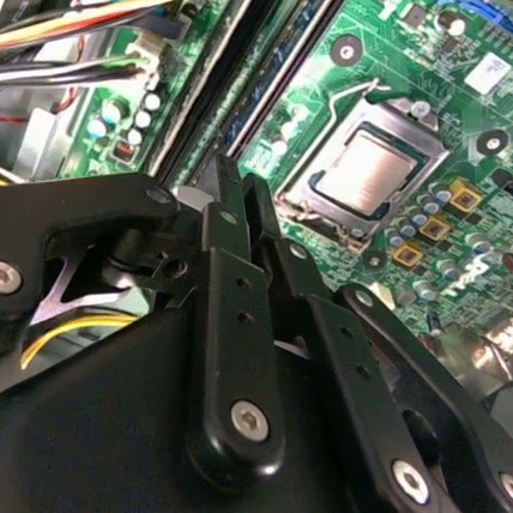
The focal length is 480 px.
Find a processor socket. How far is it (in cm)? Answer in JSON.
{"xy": [357, 176], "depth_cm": 20.4}
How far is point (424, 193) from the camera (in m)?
0.209
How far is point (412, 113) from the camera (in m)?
0.189
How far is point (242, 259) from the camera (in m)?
0.104
